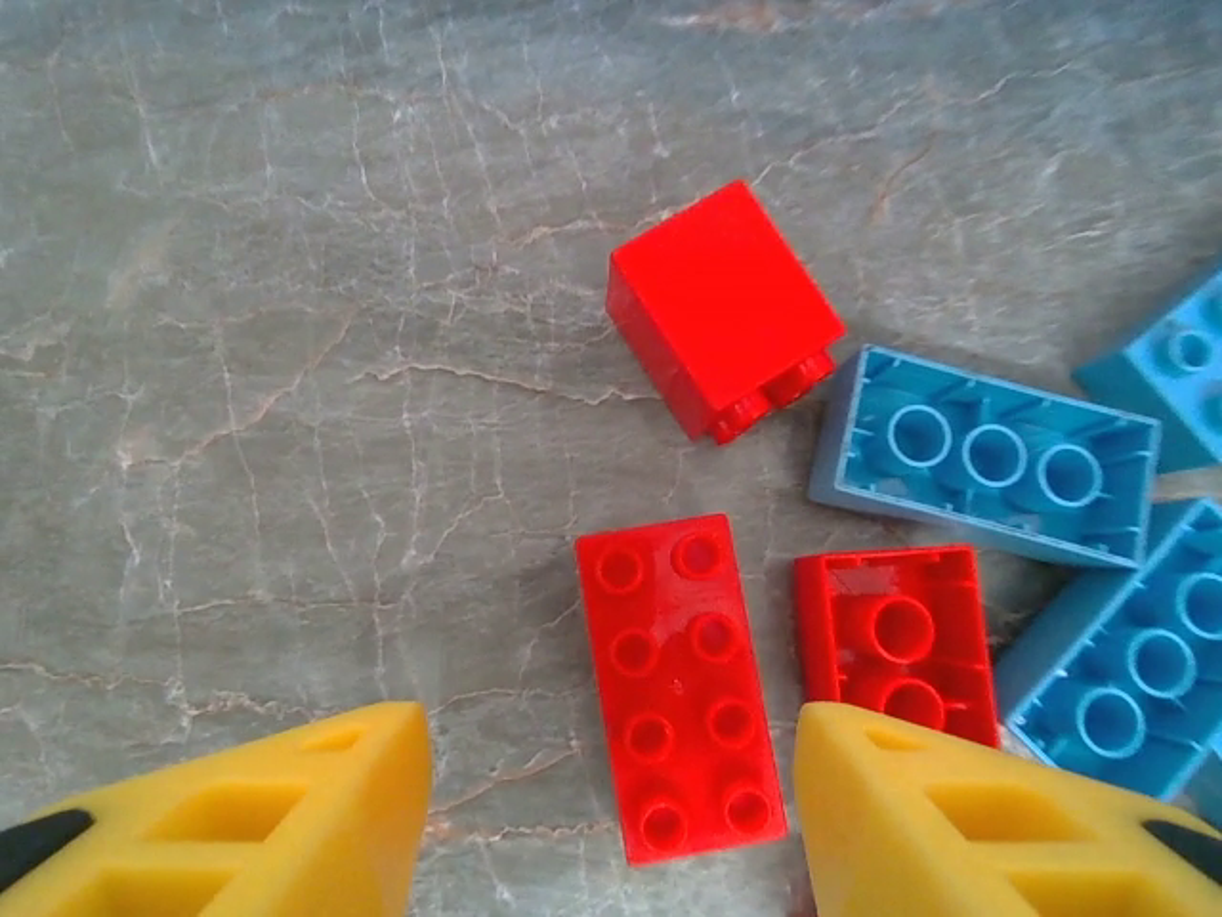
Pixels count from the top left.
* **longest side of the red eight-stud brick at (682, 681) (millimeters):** 62
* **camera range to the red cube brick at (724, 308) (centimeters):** 14.7
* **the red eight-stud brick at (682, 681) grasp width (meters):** 0.031
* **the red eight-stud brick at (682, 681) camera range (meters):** 0.144
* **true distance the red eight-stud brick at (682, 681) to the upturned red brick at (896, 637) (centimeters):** 4.4
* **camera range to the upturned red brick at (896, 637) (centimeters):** 15.0
